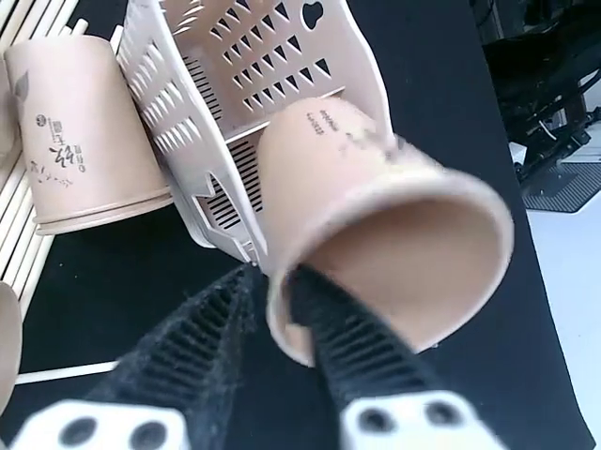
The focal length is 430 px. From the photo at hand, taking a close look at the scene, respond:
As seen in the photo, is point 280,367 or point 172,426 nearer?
point 172,426

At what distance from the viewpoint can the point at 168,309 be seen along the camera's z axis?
0.302m

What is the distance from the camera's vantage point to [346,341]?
9.9 centimetres

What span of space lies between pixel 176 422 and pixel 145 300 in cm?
23.4

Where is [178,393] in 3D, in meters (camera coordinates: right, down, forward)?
(-0.023, 0.035, 0.086)

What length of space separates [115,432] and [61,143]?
0.584 feet

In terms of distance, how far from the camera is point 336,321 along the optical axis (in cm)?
10.6

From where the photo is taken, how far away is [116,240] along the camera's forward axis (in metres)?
0.284

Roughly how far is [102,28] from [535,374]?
561mm

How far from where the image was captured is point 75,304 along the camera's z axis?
27.5cm

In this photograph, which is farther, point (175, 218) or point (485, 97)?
point (485, 97)

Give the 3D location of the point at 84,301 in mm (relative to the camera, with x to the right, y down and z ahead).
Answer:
(-136, 54, 278)

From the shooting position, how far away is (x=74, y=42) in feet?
0.714

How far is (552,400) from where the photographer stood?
20.76 inches

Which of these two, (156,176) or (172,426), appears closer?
(172,426)

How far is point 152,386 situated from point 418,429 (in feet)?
0.169

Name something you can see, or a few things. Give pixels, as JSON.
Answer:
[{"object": "paper cup", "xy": [376, 216]}]

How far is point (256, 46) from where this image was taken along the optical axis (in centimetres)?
24.2
